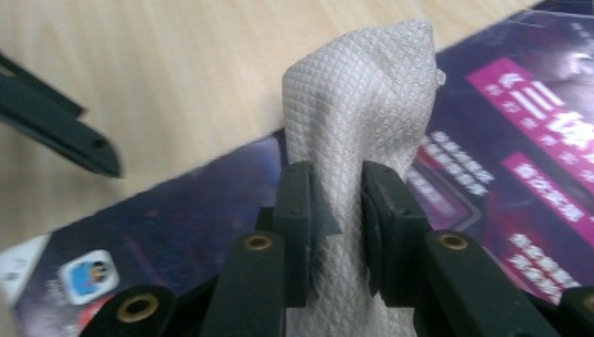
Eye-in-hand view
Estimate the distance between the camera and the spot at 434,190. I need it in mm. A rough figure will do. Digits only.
119

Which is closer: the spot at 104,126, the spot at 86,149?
spot at 86,149

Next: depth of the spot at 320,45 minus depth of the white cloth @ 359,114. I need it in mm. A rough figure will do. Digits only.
62

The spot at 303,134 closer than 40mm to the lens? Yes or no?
No

